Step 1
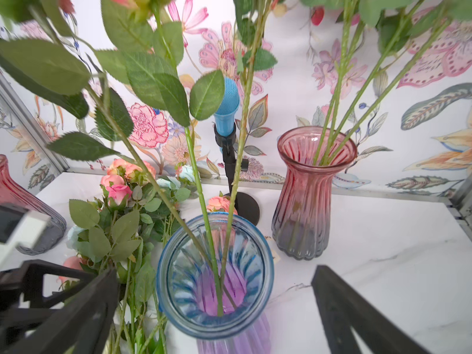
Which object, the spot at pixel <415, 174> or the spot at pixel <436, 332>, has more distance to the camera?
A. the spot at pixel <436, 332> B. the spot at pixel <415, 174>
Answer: B. the spot at pixel <415, 174>
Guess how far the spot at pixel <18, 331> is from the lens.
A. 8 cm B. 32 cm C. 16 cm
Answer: C. 16 cm
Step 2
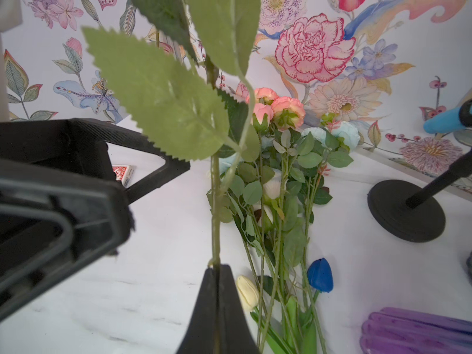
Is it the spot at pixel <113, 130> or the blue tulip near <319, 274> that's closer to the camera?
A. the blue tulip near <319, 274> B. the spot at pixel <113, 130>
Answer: B. the spot at pixel <113, 130>
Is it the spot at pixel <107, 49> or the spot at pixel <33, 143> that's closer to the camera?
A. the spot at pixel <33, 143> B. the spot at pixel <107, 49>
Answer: B. the spot at pixel <107, 49>
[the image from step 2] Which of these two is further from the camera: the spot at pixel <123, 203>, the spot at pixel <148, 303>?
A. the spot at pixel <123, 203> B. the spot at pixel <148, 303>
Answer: B. the spot at pixel <148, 303>
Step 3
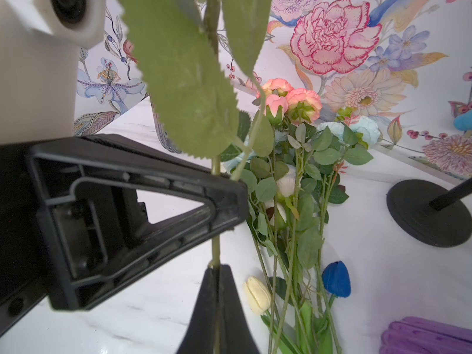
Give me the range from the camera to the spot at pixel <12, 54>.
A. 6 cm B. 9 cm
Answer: A. 6 cm
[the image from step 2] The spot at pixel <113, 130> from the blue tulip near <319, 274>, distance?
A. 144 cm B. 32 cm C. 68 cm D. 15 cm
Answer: B. 32 cm
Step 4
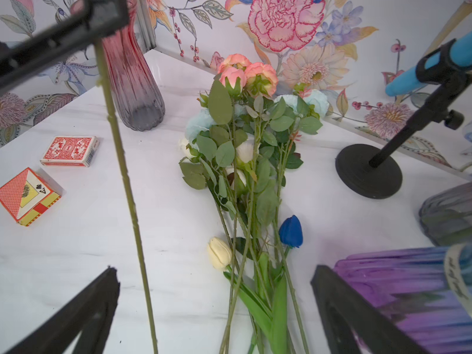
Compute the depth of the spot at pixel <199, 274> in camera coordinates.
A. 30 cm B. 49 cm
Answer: A. 30 cm
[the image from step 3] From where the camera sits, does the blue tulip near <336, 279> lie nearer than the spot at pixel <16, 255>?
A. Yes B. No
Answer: B. No
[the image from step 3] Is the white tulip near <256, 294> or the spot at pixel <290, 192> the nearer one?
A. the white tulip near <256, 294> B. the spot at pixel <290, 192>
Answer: A. the white tulip near <256, 294>
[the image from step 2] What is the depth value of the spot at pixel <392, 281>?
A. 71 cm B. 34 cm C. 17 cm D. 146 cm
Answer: B. 34 cm
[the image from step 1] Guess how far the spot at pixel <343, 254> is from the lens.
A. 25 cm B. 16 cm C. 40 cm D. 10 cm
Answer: C. 40 cm
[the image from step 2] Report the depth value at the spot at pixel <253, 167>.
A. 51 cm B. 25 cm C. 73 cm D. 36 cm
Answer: D. 36 cm
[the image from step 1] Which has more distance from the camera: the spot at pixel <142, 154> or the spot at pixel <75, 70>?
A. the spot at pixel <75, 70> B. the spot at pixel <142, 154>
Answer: B. the spot at pixel <142, 154>
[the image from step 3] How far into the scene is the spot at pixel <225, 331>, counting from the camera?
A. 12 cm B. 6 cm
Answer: B. 6 cm
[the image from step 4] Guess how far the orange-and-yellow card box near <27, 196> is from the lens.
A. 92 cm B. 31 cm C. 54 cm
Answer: B. 31 cm
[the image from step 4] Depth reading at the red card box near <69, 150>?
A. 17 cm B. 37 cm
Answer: B. 37 cm
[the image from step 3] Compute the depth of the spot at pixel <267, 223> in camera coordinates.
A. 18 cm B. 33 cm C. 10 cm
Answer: B. 33 cm
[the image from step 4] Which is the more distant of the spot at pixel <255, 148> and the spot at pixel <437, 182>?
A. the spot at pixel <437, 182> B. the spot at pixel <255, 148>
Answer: A. the spot at pixel <437, 182>
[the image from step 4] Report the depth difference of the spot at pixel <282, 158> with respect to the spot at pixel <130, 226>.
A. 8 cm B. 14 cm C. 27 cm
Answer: A. 8 cm
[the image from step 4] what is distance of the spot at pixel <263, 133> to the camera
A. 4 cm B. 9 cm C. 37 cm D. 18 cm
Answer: C. 37 cm
